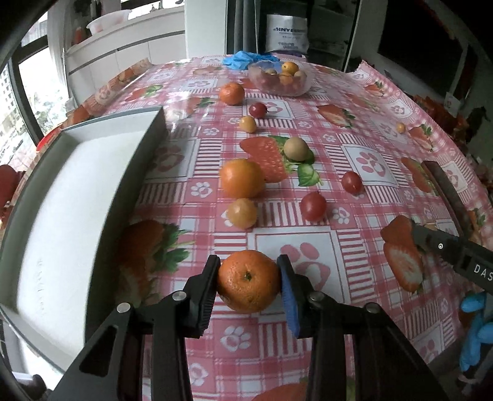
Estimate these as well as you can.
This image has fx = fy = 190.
Left/right direction to push the grey tray at x=92, y=197 to the brown fruit at x=296, y=149: right.
Pushing the grey tray at x=92, y=197 to the mandarin moves it, in depth from the camera, closer
Camera depth of the mandarin relative to the small yellow fruit at x=242, y=213: closer.
Which way the grey tray at x=92, y=197 moves to reach the mandarin, left or right in the image: right.
